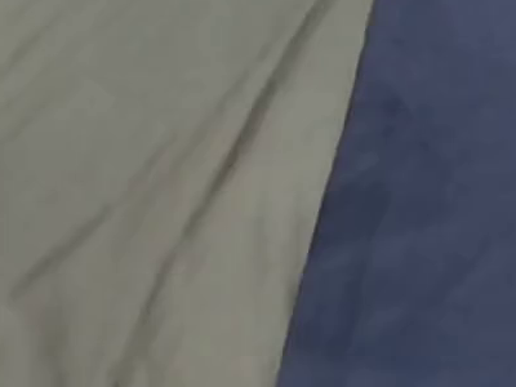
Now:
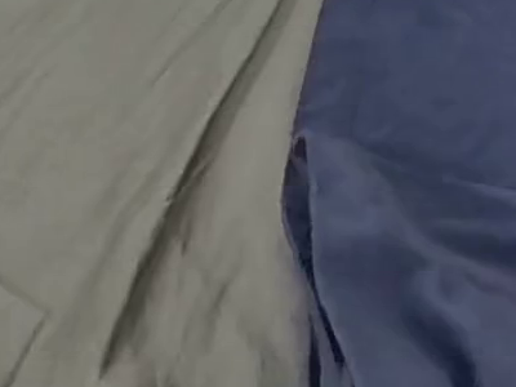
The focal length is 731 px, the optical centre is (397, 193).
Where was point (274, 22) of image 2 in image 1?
out of view
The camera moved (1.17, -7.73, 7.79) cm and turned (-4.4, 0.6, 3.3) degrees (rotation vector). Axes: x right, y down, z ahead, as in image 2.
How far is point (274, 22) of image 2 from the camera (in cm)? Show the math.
In image 1: out of view, so can't triangulate
Depth by eye ~ 26.2 cm
